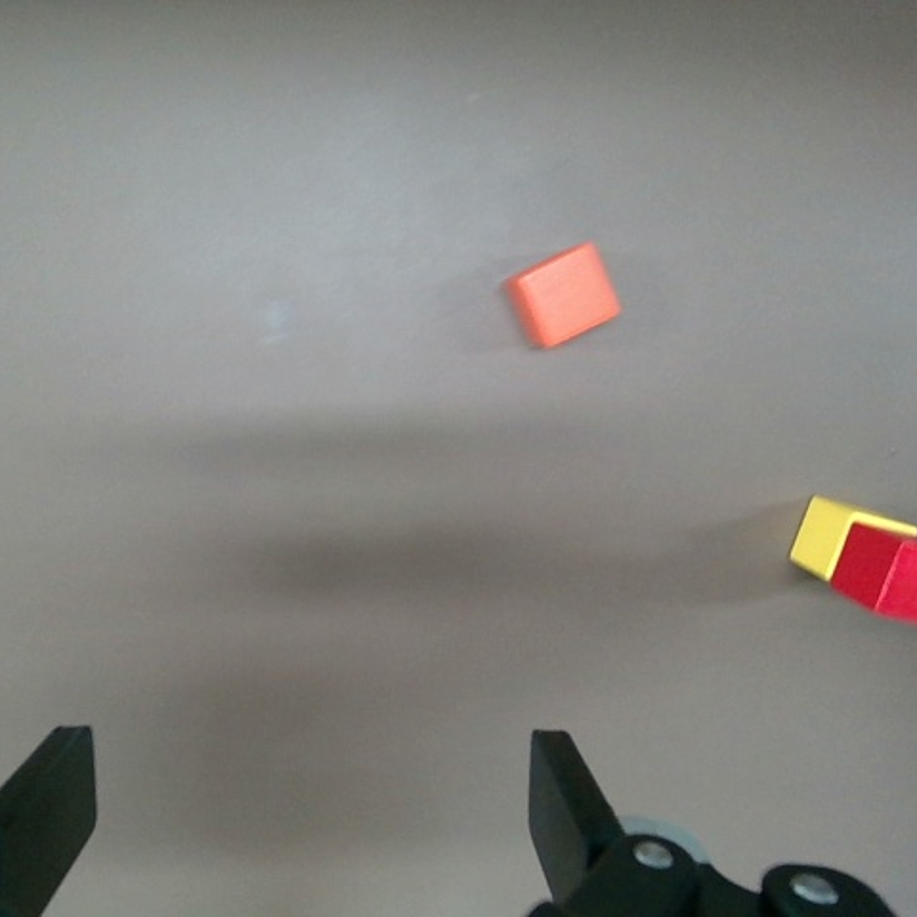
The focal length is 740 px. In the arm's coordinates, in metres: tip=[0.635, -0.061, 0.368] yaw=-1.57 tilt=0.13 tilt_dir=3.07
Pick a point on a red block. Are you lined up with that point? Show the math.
Red block: at (910, 581)
Spot straight below the gripper: (351, 439)
Gap right in the picture ≈ 0.339 m
Gap up in the picture ≈ -0.075 m
Picture right, in the arm's axes = (cos(yaw), sin(yaw)) = (cos(-1.57), sin(-1.57)) = (0.001, -1.000)
Picture up, in the arm's axes = (-sin(yaw), cos(yaw)) = (1.000, 0.001)
Move = gap right × picture right + gap up × picture up = 0.339 × (0.001, -1.000) + (-0.075) × (1.000, 0.001) = (-0.075, -0.339) m
New position = tip + move = (0.635, -0.061) + (-0.075, -0.339) = (0.560, -0.400) m
Length of the move = √((-0.075)² + (-0.339)²) = 0.347 m
Lined up (within 0.02 m)? 0.347 ≥ 0.02, so no
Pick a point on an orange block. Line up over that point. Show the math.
Orange block: at (566, 297)
Spot straight below the gripper: (351, 439)
Gap right in the picture ≈ 0.139 m
Gap up in the picture ≈ 0.096 m
Picture right, in the arm's axes = (cos(yaw), sin(yaw)) = (cos(-1.57), sin(-1.57)) = (0.001, -1.000)
Picture up, in the arm's axes = (-sin(yaw), cos(yaw)) = (1.000, 0.001)
Move = gap right × picture right + gap up × picture up = 0.139 × (0.001, -1.000) + 0.096 × (1.000, 0.001) = (0.096, -0.139) m
New position = tip + move = (0.635, -0.061) + (0.096, -0.139) = (0.731, -0.200) m
Length of the move = √(0.096² + (-0.139)²) = 0.169 m
Lined up to begin with (within 0.02 m)? 0.169 ≥ 0.02, so no
